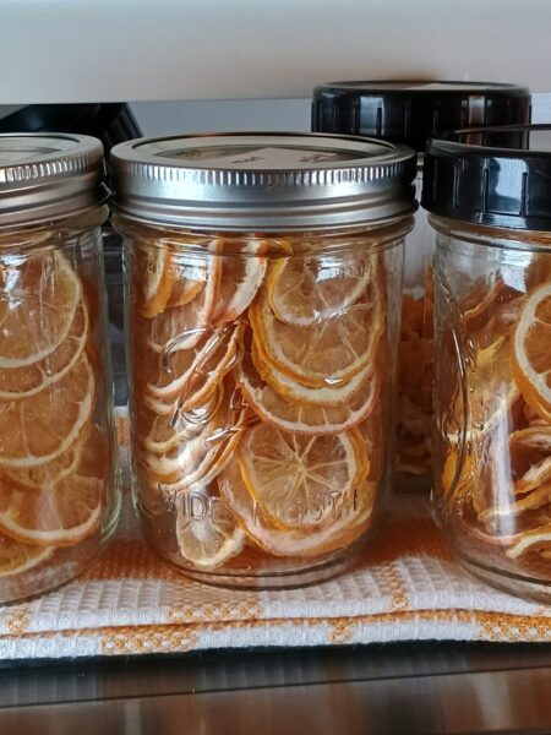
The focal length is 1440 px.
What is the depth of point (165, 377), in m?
0.477
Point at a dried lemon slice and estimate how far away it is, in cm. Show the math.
Position in the image: (299, 474)
Endpoints: (239, 462), (360, 483)
Apparent size = sqrt((360 - 239)**2 + (483 - 462)**2) = 123 px
Physical size ~ 4.0 cm
Distance from the camera = focal length * physical size / apparent size = 1440 * 4.0 / 123 = 46.8 cm
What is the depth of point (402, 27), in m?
0.605
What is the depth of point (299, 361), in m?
0.460
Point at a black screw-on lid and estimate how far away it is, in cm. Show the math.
Position in the image: (415, 108)
Endpoints: (312, 110), (528, 105)
Apparent size = sqrt((528 - 312)**2 + (110 - 105)**2) = 216 px
Physical size ~ 7.8 cm
Distance from the camera = focal length * physical size / apparent size = 1440 * 7.8 / 216 = 52.0 cm
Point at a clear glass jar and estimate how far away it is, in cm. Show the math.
Position in the image: (261, 390)
Endpoints: (254, 584), (276, 140)
Apparent size = sqrt((276 - 254)**2 + (584 - 140)**2) = 445 px
Physical size ~ 14.6 cm
Distance from the camera = focal length * physical size / apparent size = 1440 * 14.6 / 445 = 47.2 cm
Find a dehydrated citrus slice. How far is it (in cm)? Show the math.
Position in the image: (292, 537)
Endpoints: (228, 506), (363, 532)
Apparent size = sqrt((363 - 228)**2 + (532 - 506)**2) = 137 px
Physical size ~ 4.5 cm
Distance from the camera = focal length * physical size / apparent size = 1440 * 4.5 / 137 = 47.3 cm
